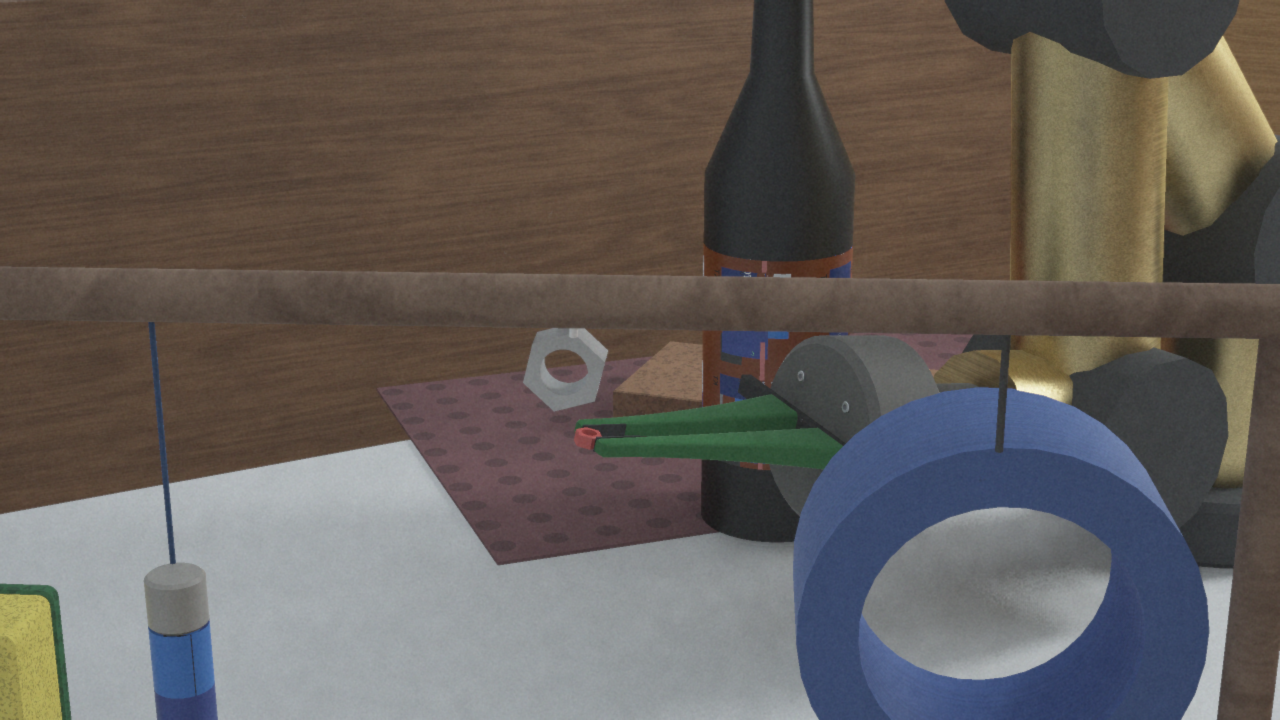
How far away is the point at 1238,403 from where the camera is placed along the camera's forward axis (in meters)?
0.897

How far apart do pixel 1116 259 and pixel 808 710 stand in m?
0.244

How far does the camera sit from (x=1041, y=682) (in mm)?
527

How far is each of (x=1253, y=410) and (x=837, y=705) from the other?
0.135m

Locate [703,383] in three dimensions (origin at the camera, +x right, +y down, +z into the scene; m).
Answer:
(0.033, 0.012, 0.936)

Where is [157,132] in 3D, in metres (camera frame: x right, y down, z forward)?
(-0.351, -0.165, 1.307)

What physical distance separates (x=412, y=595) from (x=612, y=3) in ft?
2.338

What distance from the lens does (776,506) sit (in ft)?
3.028

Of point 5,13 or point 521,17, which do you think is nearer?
point 5,13

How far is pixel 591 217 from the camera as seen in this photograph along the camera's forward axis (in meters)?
1.500

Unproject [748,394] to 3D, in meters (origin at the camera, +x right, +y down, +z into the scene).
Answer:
(0.049, 0.016, 0.812)

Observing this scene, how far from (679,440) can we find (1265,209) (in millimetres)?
314

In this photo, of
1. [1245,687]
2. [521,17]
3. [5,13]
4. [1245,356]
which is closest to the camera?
[1245,687]

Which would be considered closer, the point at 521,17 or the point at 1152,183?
the point at 1152,183

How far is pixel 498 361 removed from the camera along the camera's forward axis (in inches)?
58.87

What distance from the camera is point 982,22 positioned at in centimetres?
81.7

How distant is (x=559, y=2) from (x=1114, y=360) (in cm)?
73.3

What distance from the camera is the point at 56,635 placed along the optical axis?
0.530 m

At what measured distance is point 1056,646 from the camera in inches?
32.39

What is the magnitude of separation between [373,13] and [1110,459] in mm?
985

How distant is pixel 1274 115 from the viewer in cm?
417.8

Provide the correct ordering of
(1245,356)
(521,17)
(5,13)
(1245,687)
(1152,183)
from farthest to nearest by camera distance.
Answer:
(521,17) → (5,13) → (1245,356) → (1152,183) → (1245,687)

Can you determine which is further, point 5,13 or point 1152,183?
point 5,13
